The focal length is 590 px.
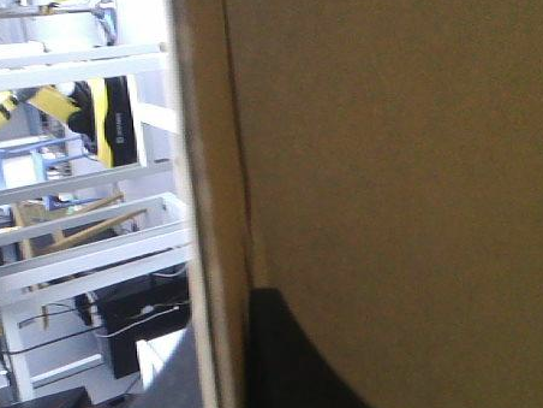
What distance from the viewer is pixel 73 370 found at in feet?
9.424

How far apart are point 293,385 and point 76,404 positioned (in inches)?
72.96

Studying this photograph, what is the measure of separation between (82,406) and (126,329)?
0.960 meters

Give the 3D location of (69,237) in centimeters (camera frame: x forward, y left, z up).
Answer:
(281.4, 97.0, -16.2)

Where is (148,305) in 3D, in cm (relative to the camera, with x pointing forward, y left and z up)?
(272.5, 56.6, -46.4)

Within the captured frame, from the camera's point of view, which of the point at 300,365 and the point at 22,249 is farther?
the point at 22,249

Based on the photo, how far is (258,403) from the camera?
0.306 ft

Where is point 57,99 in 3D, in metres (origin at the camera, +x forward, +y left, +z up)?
(3.368, 1.243, 0.607)

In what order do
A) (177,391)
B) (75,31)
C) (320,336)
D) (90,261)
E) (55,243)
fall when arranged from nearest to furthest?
(177,391) → (320,336) → (90,261) → (55,243) → (75,31)

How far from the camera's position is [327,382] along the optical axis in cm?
8.4

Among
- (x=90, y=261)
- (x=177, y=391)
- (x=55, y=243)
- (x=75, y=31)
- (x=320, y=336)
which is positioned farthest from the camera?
(x=75, y=31)

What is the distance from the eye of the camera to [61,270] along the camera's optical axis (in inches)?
73.19

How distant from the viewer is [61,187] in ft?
7.911

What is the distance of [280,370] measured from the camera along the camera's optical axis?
0.087 meters

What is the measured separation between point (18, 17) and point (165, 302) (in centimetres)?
238.8

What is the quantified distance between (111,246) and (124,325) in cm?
92.0

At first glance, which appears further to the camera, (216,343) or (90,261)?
(90,261)

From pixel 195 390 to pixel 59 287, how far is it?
1.949m

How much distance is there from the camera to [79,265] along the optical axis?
187.8cm

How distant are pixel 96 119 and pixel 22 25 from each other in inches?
72.26

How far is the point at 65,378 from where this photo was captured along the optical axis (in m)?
2.879

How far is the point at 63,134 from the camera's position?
4486mm

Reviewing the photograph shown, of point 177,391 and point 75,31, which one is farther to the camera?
point 75,31
